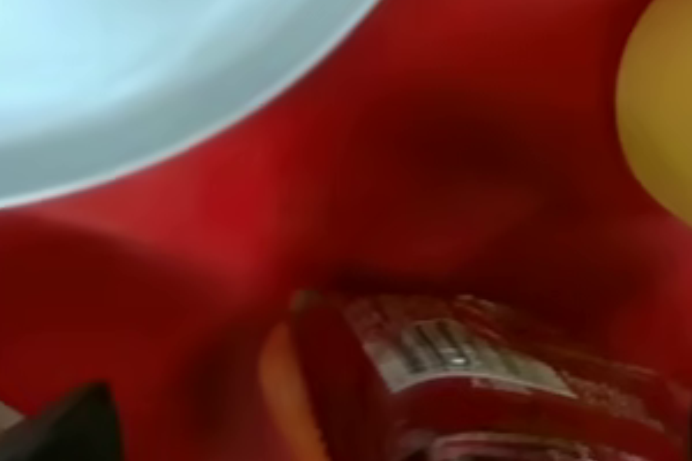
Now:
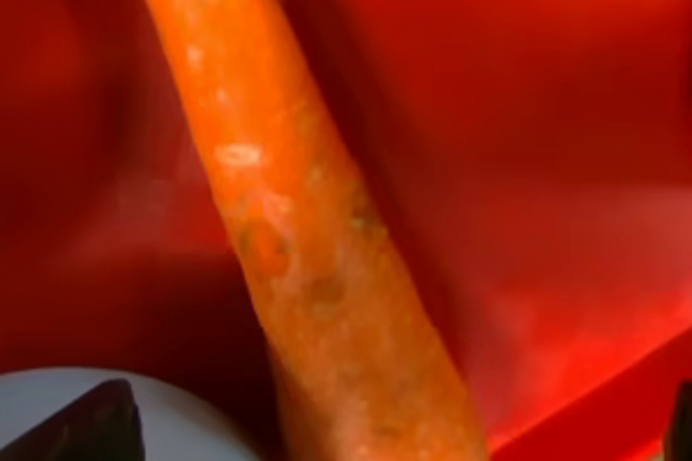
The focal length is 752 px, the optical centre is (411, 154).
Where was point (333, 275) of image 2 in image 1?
out of view
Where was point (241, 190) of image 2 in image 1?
out of view
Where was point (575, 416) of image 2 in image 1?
out of view
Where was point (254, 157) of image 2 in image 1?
out of view
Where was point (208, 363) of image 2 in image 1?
out of view
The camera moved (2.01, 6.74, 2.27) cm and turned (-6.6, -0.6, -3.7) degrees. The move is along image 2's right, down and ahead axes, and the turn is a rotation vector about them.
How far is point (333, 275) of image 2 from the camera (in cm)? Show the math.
Same point in image 1: out of view, so can't triangulate
Depth ≈ 12.4 cm
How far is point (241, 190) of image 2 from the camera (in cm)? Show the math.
Same point in image 1: out of view, so can't triangulate
Depth ≈ 12.2 cm
